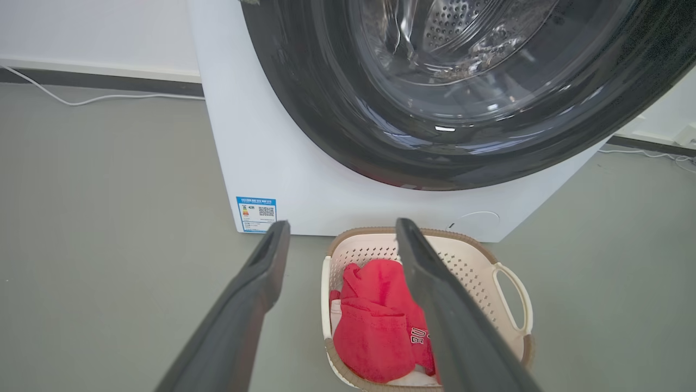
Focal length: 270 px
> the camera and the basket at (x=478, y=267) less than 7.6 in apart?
No.
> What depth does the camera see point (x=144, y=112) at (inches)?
It's roughly 30.9 in from the lens.
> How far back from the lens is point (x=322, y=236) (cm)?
It's 57.0 cm away.
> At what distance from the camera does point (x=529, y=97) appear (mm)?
I'd say 331 mm.
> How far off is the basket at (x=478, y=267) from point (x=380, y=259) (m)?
Roughly 0.173 m in a straight line.
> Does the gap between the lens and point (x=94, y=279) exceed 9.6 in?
Yes.
